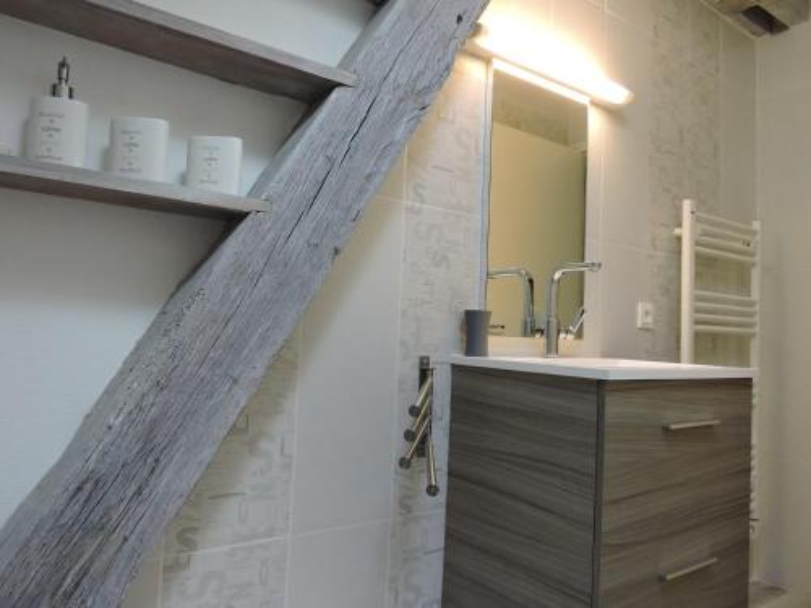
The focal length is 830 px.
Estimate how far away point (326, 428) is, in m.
1.716
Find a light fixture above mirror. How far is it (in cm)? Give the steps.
Pixel: (547, 64)
Edges: (476, 31), (630, 101)
Size in the image = sqrt((630 - 476)^2 + (101 - 31)^2) = 169 px
Physical size ≈ 42.8 cm
Depth = focal length * physical size / size in the image = 830 * 42.8 / 169 = 210.2 cm
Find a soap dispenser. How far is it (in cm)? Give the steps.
Pixel: (57, 124)
Edges: (57, 162), (62, 57)
Size in the image = sqrt((62 - 57)^2 + (162 - 57)^2) = 105 px
Physical size ≈ 16.8 cm
Depth = focal length * physical size / size in the image = 830 * 16.8 / 105 = 132.8 cm
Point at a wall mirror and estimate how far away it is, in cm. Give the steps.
Pixel: (532, 201)
Edges: (529, 334), (536, 85)
Size in the image = sqrt((536 - 529)^2 + (334 - 85)^2) = 249 px
Physical size ≈ 63.5 cm
Depth = focal length * physical size / size in the image = 830 * 63.5 / 249 = 211.7 cm
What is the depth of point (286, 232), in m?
1.444
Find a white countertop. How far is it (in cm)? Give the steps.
Pixel: (602, 368)
Edges: (440, 362), (751, 375)
Size in the image = sqrt((751 - 440)^2 + (375 - 362)^2) = 311 px
Physical size ≈ 63.2 cm
Depth = focal length * physical size / size in the image = 830 * 63.2 / 311 = 168.7 cm
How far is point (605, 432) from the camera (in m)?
1.596
